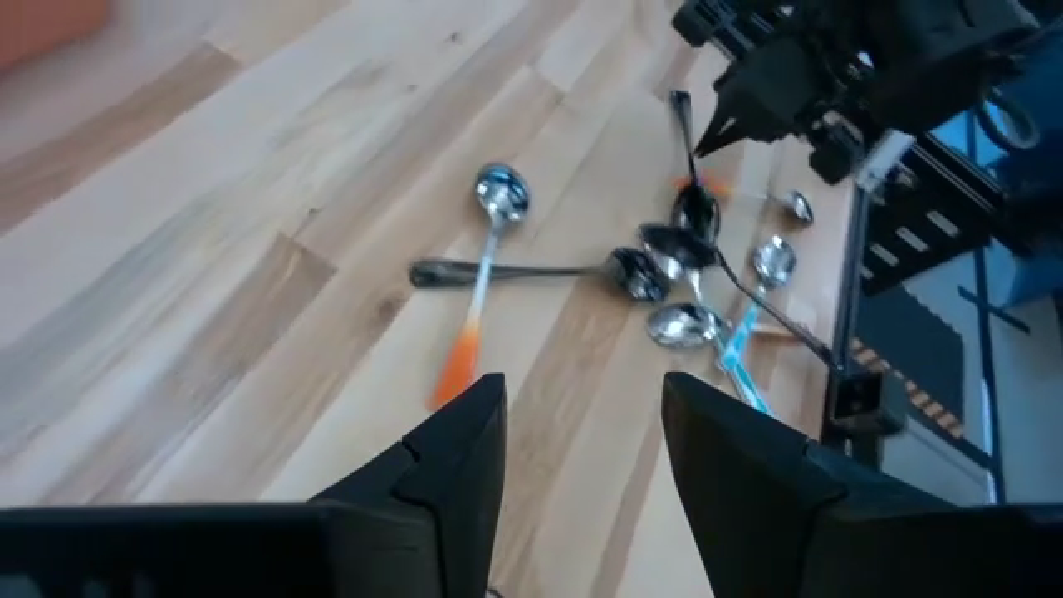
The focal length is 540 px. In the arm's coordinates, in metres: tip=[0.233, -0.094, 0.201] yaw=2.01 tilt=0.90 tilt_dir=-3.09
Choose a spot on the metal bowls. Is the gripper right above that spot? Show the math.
Metal bowls: at (497, 190)
Going straight down, the gripper lands at: (383, 504)
Offset right in the image ≈ 0.052 m
Offset up in the image ≈ 0.214 m
Image right, in the arm's axes = (cos(yaw), sin(yaw)) = (cos(2.01), sin(2.01)) = (-0.425, 0.905)
Image up, in the arm's axes = (-sin(yaw), cos(yaw)) = (-0.905, -0.425)
Move = offset right * image right + offset up * image up = 0.052 * (-0.425, 0.905) + 0.214 * (-0.905, -0.425) = (-0.216, -0.044) m
Goal = tip + move = (0.233, -0.094) + (-0.216, -0.044) = (0.017, -0.138) m
Length of the move = sqrt((-0.216)^2 + (-0.044)^2) = 0.220 m
Lined up (within 0.02 m)? 0.220 >= 0.02, so no
